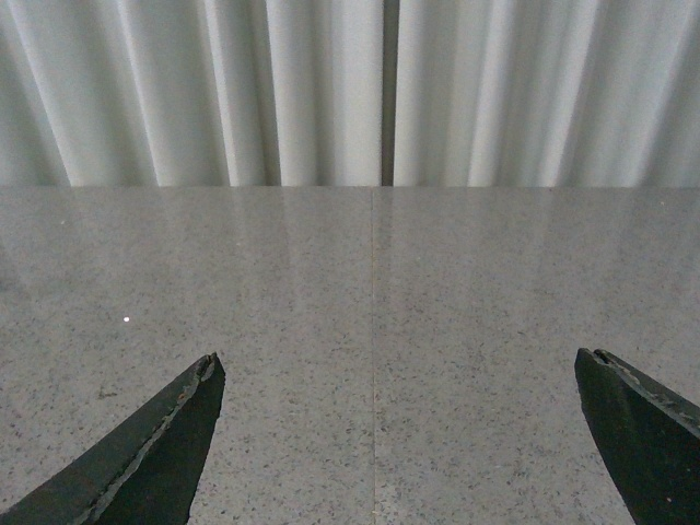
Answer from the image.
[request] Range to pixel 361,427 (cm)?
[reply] The camera is 29.0 centimeters from pixel 361,427.
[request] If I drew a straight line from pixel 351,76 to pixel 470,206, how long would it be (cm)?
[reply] The distance is about 25.3 centimeters.
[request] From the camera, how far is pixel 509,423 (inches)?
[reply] It's about 11.5 inches away.
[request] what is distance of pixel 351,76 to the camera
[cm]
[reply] Roughly 62.4 centimeters.
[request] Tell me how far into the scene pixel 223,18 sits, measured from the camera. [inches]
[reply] 22.9 inches or so.
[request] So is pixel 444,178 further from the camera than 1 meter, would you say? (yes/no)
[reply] No
